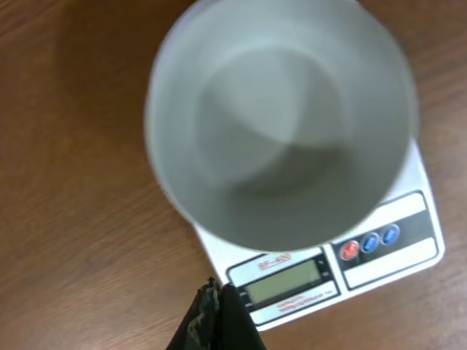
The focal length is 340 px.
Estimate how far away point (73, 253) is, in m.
0.258
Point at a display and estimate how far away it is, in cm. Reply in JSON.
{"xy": [302, 275], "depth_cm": 23.9}
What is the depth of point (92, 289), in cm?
26.4
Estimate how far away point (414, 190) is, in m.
0.224
